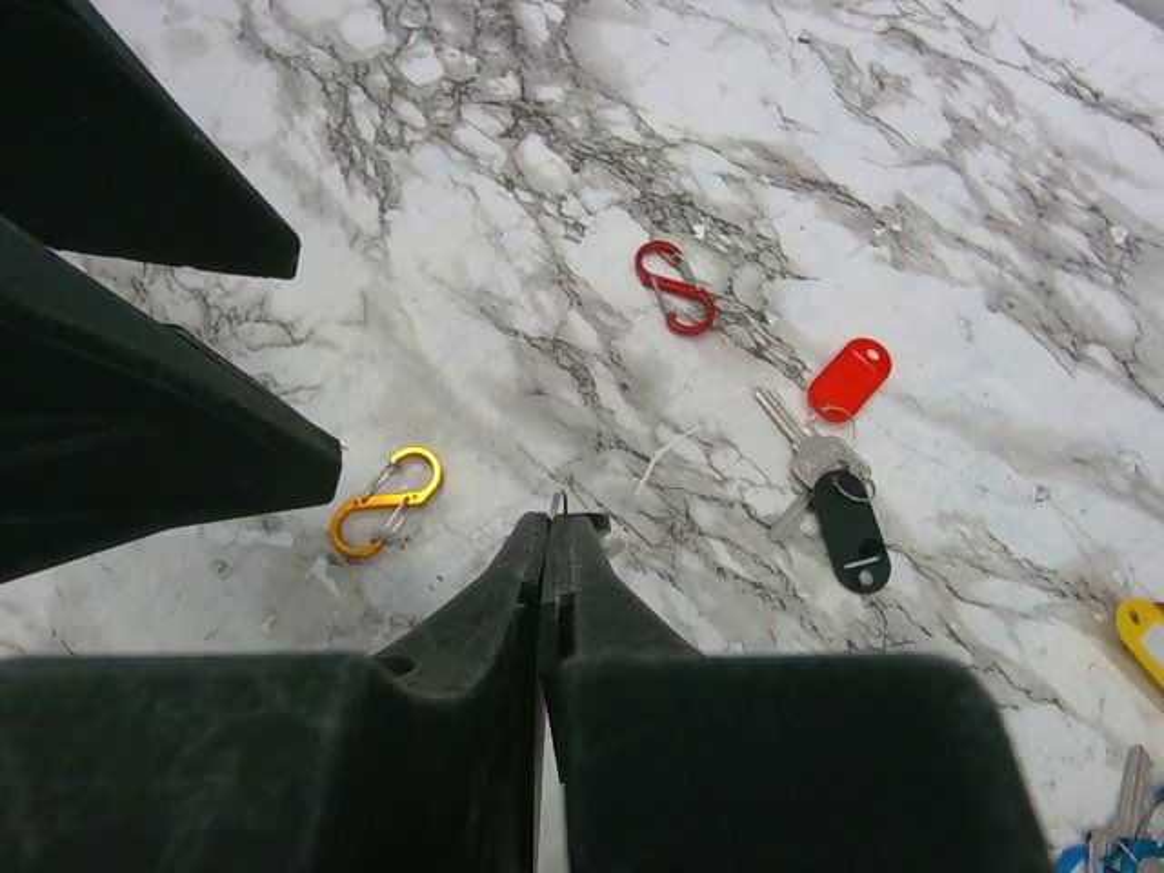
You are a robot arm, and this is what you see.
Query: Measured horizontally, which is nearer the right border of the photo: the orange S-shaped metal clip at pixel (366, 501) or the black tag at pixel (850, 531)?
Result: The black tag.
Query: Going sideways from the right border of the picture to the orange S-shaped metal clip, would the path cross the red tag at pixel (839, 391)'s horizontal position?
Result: Yes.
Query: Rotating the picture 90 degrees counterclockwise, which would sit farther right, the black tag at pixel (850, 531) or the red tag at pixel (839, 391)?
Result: The black tag.
